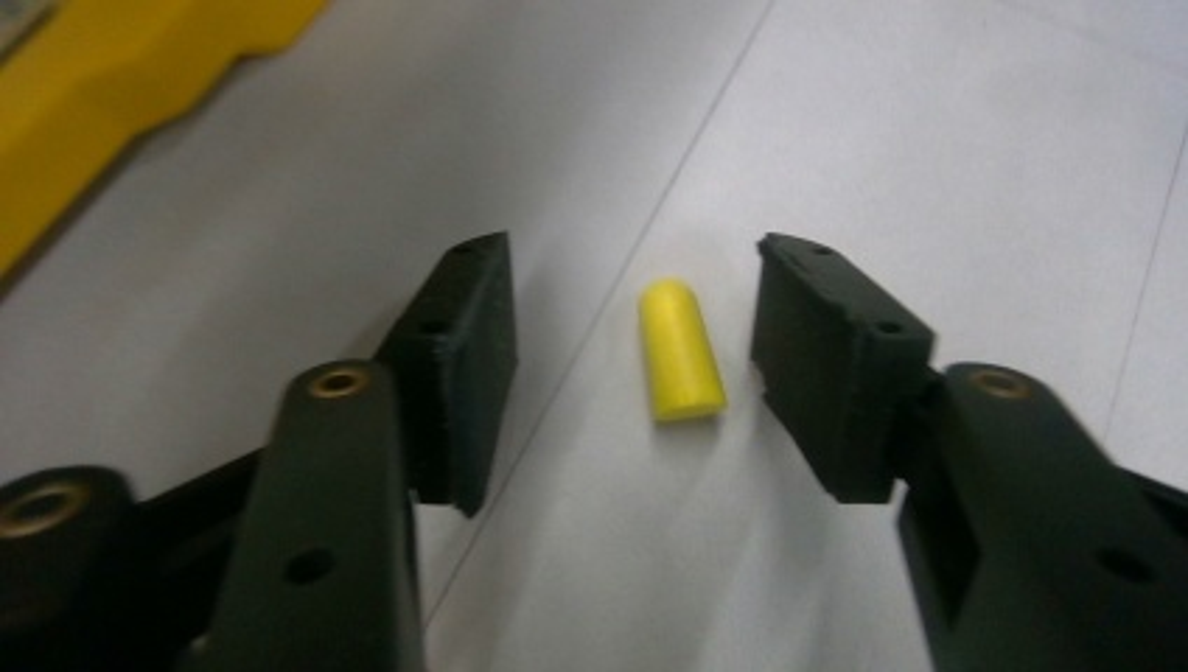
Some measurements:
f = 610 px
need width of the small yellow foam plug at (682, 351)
0.4 in

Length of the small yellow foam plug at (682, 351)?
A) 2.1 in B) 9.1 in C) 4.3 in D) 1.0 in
D)

